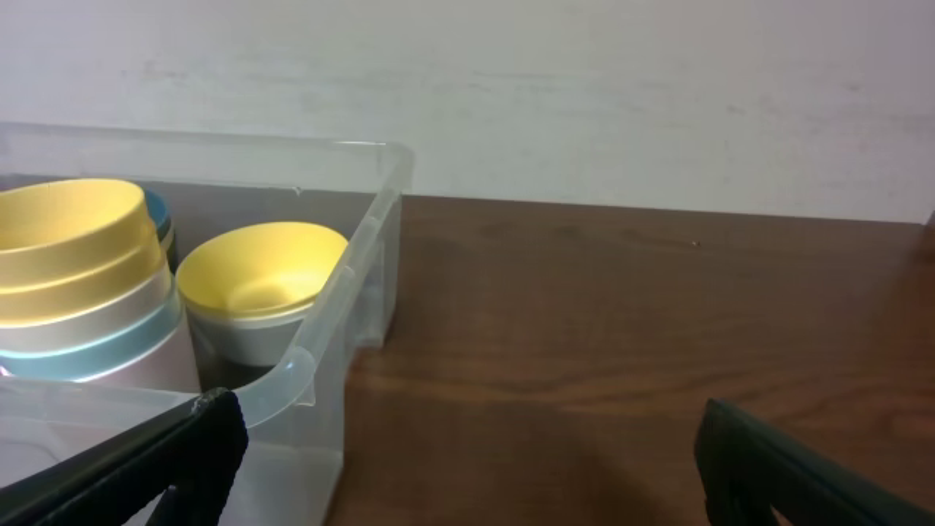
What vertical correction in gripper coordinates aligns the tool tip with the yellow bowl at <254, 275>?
9.3 cm down

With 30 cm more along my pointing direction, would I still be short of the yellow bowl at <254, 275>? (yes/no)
no

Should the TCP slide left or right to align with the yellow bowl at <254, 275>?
left

